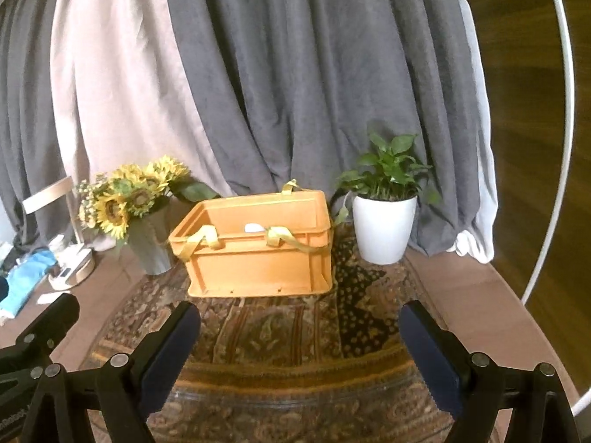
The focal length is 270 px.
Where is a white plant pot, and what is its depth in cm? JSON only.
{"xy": [381, 223], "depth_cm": 51.7}
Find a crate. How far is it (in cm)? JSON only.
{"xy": [286, 259], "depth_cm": 47.4}
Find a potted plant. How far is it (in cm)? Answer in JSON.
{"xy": [386, 188], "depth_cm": 51.0}
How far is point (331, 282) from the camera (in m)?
0.513
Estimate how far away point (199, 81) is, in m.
0.558
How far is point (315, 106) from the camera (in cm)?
54.3
